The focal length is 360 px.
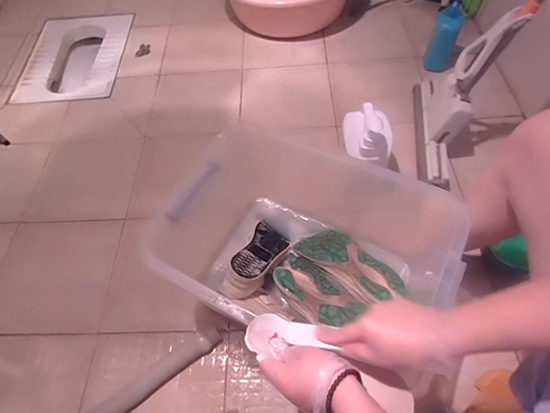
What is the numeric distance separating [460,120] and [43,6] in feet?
5.51

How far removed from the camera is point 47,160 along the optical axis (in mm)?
1118

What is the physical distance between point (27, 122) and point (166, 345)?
923mm

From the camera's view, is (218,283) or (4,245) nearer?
(218,283)

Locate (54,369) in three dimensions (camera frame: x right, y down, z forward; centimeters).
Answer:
(-55.2, 40.8, 89.7)

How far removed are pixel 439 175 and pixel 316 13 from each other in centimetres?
75.3

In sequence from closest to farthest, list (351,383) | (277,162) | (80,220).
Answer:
(351,383) < (277,162) < (80,220)

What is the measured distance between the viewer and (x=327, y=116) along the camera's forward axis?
44.92 inches

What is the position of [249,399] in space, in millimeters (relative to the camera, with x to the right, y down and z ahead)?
(-52, 395, 734)

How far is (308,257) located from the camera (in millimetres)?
779

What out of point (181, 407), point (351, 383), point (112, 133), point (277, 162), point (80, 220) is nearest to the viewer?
point (351, 383)

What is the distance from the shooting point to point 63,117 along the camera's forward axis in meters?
1.21

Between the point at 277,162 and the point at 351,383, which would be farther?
the point at 277,162

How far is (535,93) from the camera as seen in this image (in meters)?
1.09

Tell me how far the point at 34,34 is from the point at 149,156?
2.747 feet

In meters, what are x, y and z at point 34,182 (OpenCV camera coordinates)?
(-0.720, -0.073, 1.073)

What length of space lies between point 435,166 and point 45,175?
1.11m

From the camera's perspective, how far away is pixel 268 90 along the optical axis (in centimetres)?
116.6

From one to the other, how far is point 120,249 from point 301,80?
77.2 cm

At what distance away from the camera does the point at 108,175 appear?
1.07 metres

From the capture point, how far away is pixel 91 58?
56.12 inches

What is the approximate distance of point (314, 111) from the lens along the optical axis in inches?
45.26

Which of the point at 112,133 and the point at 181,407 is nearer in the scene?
the point at 181,407
